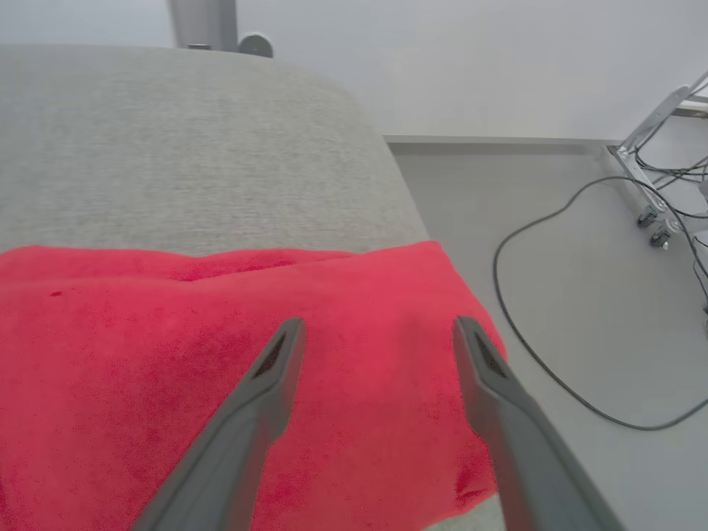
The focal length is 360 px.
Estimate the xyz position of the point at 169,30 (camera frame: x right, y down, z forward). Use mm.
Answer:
(-220, -282, 437)

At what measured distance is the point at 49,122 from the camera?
0.832ft

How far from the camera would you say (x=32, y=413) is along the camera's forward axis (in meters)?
0.117

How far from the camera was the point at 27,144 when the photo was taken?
0.784 ft

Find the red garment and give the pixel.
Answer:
(120, 354)

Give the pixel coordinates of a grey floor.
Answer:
(562, 295)

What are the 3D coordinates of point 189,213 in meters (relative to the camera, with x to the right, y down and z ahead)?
(-0.105, -0.033, 0.239)

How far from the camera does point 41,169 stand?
0.230 meters

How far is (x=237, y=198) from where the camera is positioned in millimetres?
252

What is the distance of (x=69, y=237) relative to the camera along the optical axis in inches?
8.21

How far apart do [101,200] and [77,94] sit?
0.370 ft

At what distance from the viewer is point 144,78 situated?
299 millimetres

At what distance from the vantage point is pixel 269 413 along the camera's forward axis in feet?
0.260
